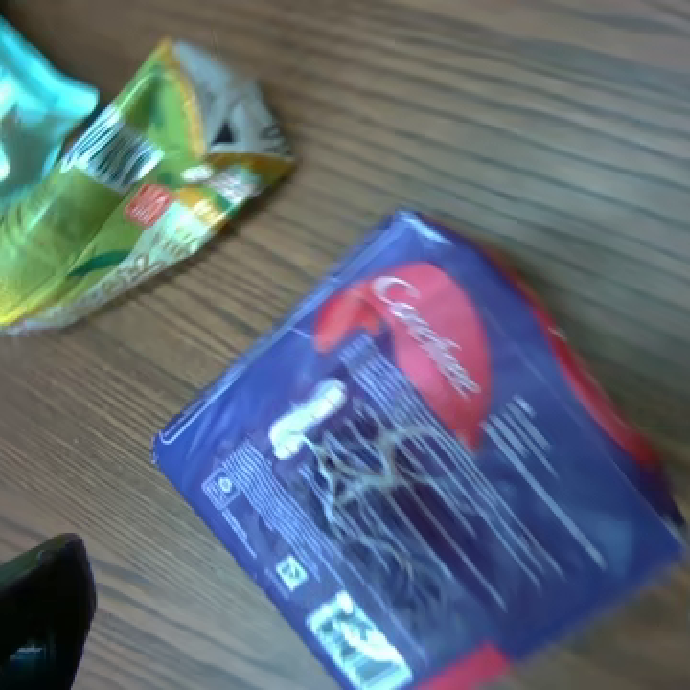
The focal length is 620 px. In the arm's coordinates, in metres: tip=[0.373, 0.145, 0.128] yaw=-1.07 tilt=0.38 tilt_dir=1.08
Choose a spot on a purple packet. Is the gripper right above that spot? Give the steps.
Purple packet: at (414, 470)
Going straight down, the gripper lands at: (451, 436)
Offset right in the image ≈ -0.010 m
Offset up in the image ≈ -0.010 m
Image right, in the arm's axes = (cos(yaw), sin(yaw)) = (cos(-1.07), sin(-1.07)) = (0.480, -0.877)
Image up, in the arm's axes = (-sin(yaw), cos(yaw)) = (0.877, 0.480)
Move = offset right × image right + offset up × image up = -0.010 × (0.480, -0.877) + (-0.010) × (0.877, 0.480) = (-0.014, 0.004) m
Goal = tip + move = (0.373, 0.145) + (-0.014, 0.004) = (0.359, 0.149) m
Distance to move = √((-0.014)² + 0.004²) = 0.015 m
Lined up (within 0.02 m)? 0.015 < 0.02, so yes
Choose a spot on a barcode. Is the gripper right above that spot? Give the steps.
Barcode: at (367, 658)
Going straight down, the gripper lands at: (451, 436)
Offset right in the image ≈ -0.025 m
Offset up in the image ≈ -0.070 m
Image right, in the arm's axes = (cos(yaw), sin(yaw)) = (cos(-1.07), sin(-1.07)) = (0.480, -0.877)
Image up, in the arm's axes = (-sin(yaw), cos(yaw)) = (0.877, 0.480)
Move = offset right × image right + offset up × image up = -0.025 × (0.480, -0.877) + (-0.070) × (0.877, 0.480) = (-0.073, -0.012) m
Goal = tip + move = (0.373, 0.145) + (-0.073, -0.012) = (0.300, 0.133) m
Distance to move = √((-0.073)² + (-0.012)²) = 0.074 m
Lined up (within 0.02 m)? 0.074 ≥ 0.02, so no
